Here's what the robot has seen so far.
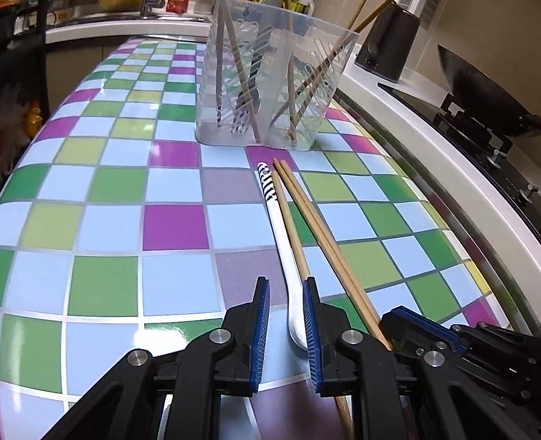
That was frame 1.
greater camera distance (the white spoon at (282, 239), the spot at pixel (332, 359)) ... The white spoon at (282, 239).
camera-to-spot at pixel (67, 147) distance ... 8 inches.
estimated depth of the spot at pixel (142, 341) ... 5 inches.
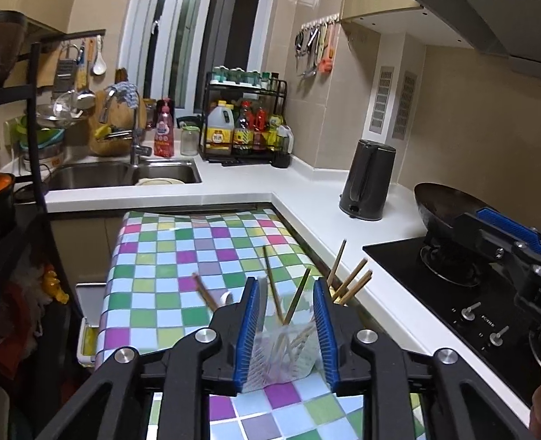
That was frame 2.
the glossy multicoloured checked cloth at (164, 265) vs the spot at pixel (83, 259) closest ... The glossy multicoloured checked cloth at (164, 265).
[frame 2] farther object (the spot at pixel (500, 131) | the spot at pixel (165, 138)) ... The spot at pixel (165, 138).
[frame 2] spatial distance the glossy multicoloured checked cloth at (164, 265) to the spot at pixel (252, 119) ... 35 inches.
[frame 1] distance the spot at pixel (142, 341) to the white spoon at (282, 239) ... 5 inches.
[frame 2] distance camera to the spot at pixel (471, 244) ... 5 inches.
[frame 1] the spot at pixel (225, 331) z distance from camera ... 3 inches.
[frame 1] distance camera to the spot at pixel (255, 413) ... 5 inches.
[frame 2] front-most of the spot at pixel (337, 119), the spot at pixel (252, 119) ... The spot at pixel (337, 119).
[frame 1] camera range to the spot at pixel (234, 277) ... 7 inches.
